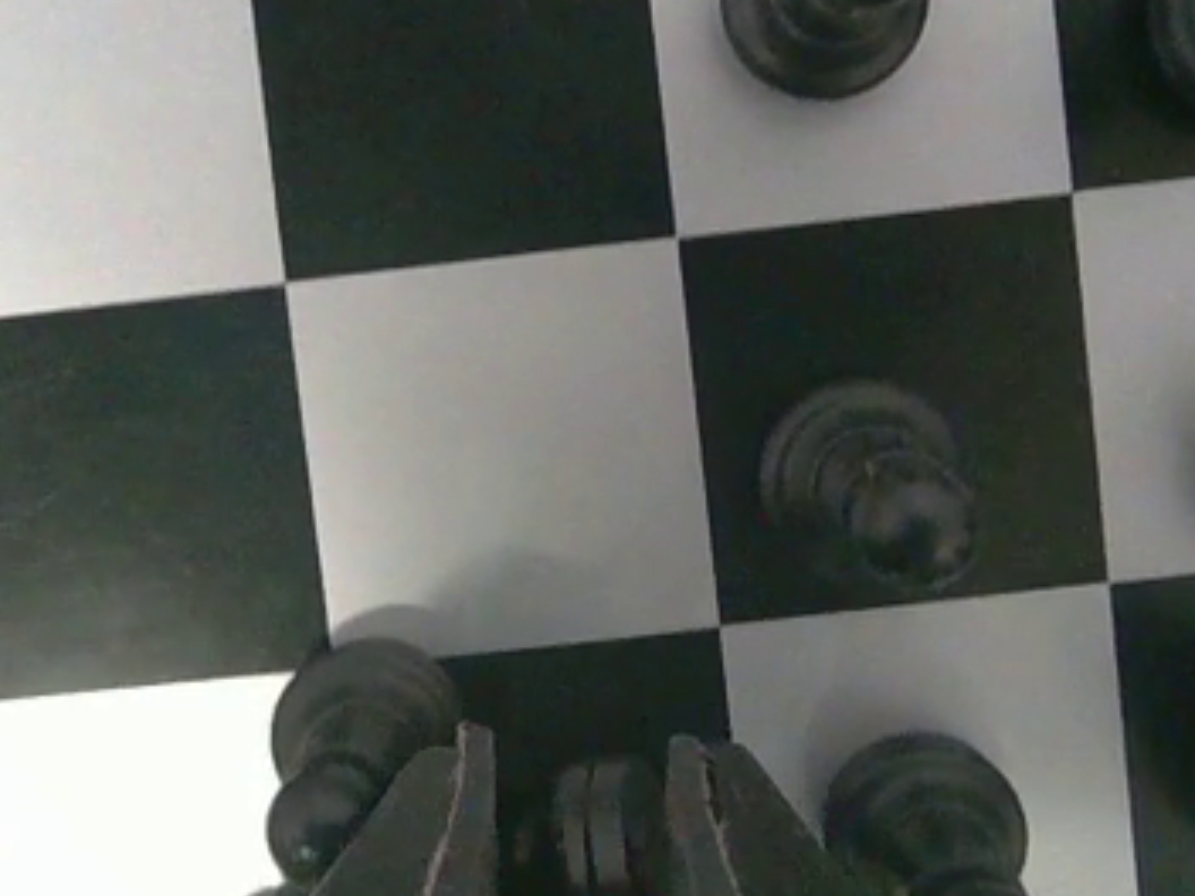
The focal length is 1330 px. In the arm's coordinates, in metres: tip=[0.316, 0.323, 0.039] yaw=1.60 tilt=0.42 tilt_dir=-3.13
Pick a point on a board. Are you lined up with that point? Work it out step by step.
Board: pixel (137, 195)
Going straight down, the gripper lands at: (581, 813)
Offset right in the image ≈ -0.036 m
Offset up in the image ≈ 0.046 m
Image right, in the arm's axes = (cos(yaw), sin(yaw)) = (cos(1.60), sin(1.60)) = (-0.029, 1.000)
Image up, in the arm's axes = (-sin(yaw), cos(yaw)) = (-1.000, -0.029)
Move = offset right * image right + offset up * image up = -0.036 * (-0.029, 1.000) + 0.046 * (-1.000, -0.029) = (-0.045, -0.037) m
New position = tip + move = (0.316, 0.323) + (-0.045, -0.037) = (0.271, 0.286) m
Distance to move = sqrt((-0.045)^2 + (-0.037)^2) = 0.058 m
Lined up (within 0.02 m)? 0.058 >= 0.02, so no
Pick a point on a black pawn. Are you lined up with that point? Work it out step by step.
Black pawn: pixel (921, 816)
Going straight down, the gripper lands at: (581, 813)
Offset right in the image ≈ 0.025 m
Offset up in the image ≈ -0.002 m
Image right, in the arm's axes = (cos(yaw), sin(yaw)) = (cos(1.60), sin(1.60)) = (-0.029, 1.000)
Image up, in the arm's axes = (-sin(yaw), cos(yaw)) = (-1.000, -0.029)
Move = offset right * image right + offset up * image up = 0.025 * (-0.029, 1.000) + (-0.002) * (-1.000, -0.029) = (0.001, 0.025) m
New position = tip + move = (0.316, 0.323) + (0.001, 0.025) = (0.317, 0.348) m
Distance to move = sqrt(0.001^2 + 0.025^2) = 0.025 m
Lined up (within 0.02 m)? 0.025 >= 0.02, so no
